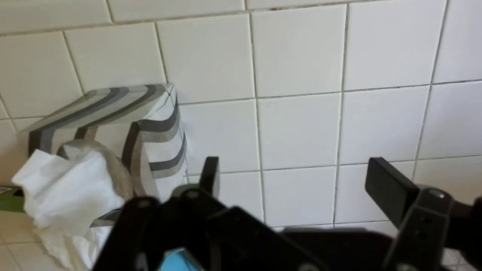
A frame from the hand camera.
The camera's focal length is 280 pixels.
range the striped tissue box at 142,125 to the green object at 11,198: 32.1 centimetres
